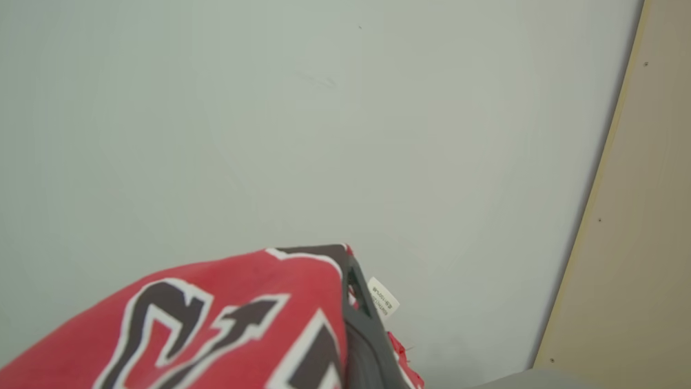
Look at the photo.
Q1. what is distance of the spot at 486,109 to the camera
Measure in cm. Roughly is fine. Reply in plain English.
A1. From the viewpoint of this photo, the spot at 486,109 is 69 cm away.

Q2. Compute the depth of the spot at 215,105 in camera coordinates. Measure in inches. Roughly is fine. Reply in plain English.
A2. From the lens, the spot at 215,105 is about 19 in away.

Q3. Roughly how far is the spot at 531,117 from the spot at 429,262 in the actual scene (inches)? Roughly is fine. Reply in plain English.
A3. distance from the spot at 531,117 to the spot at 429,262 is roughly 14 in

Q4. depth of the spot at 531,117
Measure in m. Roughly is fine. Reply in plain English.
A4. From where the picture was taken, the spot at 531,117 is about 0.73 m away.

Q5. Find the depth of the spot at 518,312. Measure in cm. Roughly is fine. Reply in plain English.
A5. From the viewpoint of this photo, the spot at 518,312 is 82 cm away.

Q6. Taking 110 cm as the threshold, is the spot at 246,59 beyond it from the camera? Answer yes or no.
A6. no

